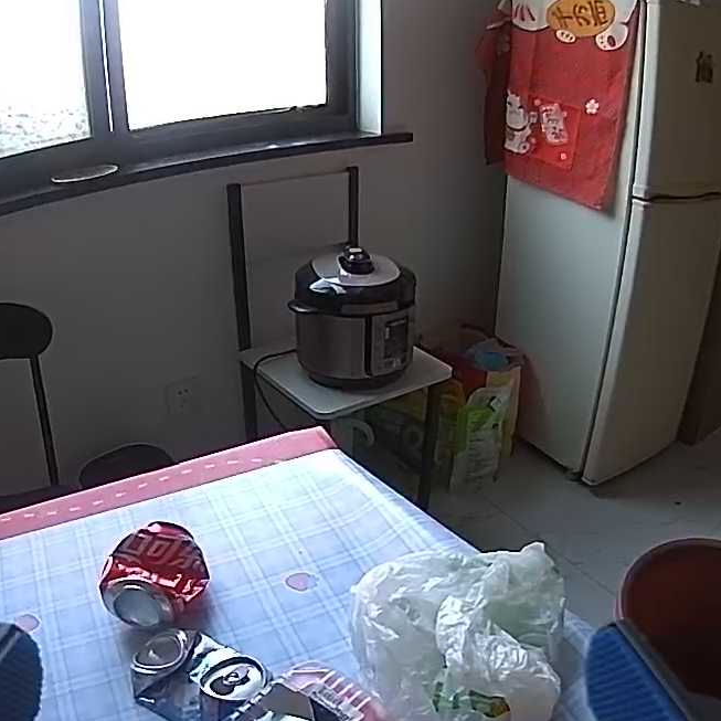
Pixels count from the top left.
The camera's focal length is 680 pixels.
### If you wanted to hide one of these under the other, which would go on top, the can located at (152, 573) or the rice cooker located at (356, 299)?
the rice cooker

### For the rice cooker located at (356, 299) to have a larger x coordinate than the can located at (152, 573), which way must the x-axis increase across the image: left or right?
right

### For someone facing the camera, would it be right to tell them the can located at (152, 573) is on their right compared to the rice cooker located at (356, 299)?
yes

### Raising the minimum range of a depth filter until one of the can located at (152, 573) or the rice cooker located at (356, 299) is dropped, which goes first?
the can

